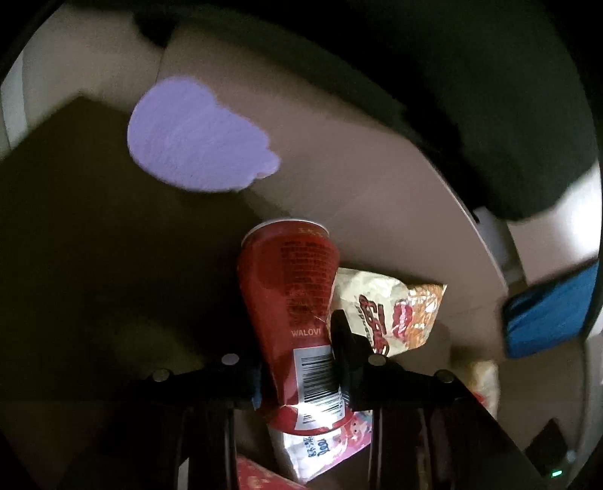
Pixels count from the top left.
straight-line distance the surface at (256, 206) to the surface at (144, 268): 0.100 meters
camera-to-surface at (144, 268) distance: 0.116 meters
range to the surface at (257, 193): 0.186 meters
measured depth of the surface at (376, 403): 0.066 meters
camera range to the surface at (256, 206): 0.183 meters
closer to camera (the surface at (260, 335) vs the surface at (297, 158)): the surface at (260, 335)
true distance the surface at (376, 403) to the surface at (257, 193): 0.170 meters
